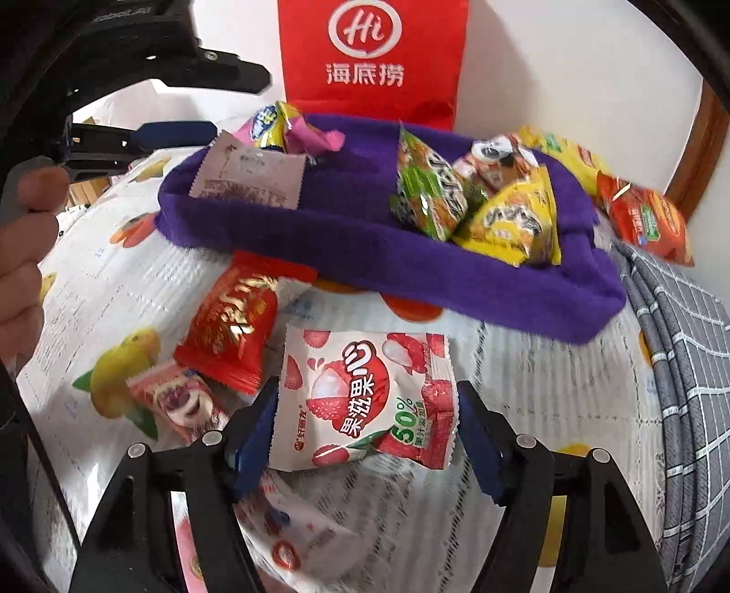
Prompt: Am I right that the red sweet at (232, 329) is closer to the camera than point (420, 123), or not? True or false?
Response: true

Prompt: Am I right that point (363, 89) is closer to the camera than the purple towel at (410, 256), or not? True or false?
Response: false

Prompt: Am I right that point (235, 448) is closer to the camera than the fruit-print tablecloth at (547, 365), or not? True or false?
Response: true

